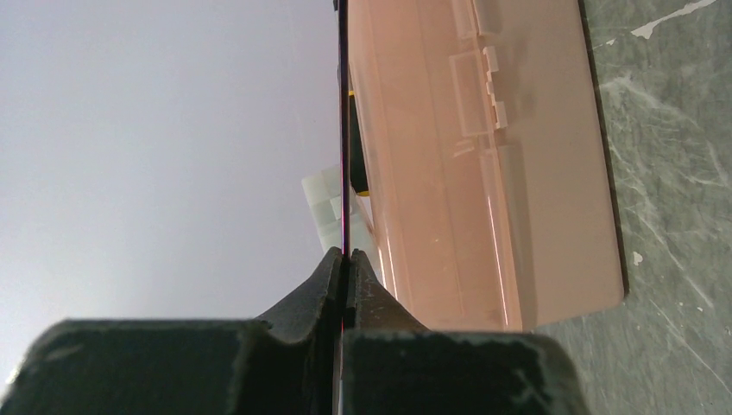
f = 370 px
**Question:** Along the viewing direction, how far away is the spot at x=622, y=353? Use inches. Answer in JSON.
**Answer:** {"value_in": 13.8}

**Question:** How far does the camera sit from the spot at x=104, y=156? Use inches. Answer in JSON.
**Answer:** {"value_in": 22.0}

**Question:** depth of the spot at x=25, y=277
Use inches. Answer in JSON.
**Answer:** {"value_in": 23.0}

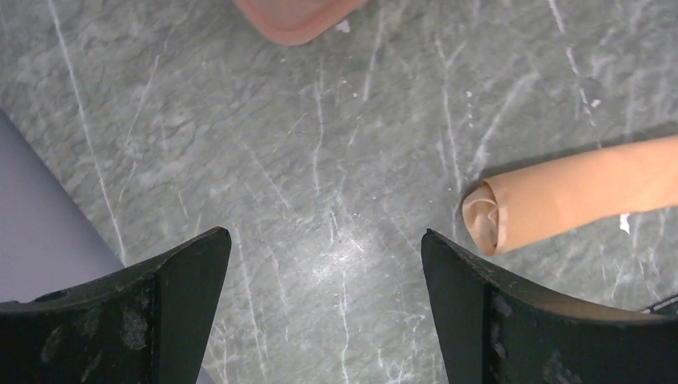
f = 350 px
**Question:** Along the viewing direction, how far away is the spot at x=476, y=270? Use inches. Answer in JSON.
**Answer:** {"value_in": 3.8}

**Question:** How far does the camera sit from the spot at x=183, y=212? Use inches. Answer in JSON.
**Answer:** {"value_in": 14.2}

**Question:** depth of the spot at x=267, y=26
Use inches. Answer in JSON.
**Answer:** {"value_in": 8.2}

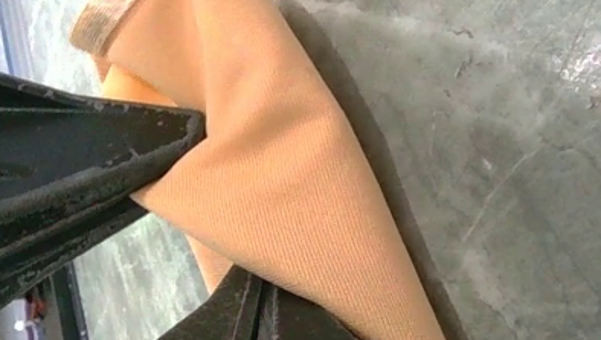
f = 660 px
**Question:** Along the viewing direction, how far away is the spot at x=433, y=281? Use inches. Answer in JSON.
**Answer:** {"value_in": 4.7}

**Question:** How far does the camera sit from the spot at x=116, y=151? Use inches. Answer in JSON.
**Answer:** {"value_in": 5.0}

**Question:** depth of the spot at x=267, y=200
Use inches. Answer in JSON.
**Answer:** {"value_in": 4.7}

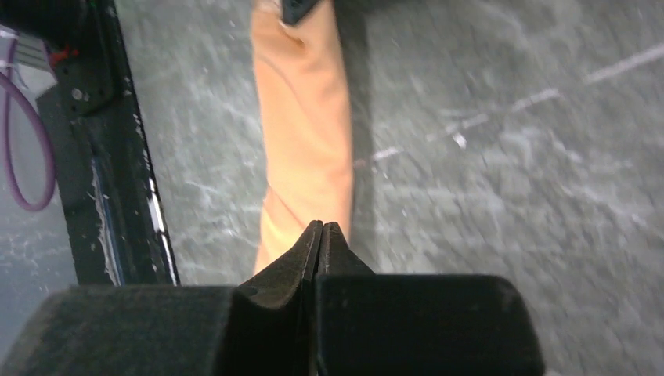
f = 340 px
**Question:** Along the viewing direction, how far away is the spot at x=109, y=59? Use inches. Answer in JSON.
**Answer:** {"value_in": 12.7}

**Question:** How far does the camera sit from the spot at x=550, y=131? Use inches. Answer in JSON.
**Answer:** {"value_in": 8.1}

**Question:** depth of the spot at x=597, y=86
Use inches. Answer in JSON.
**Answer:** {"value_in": 7.8}

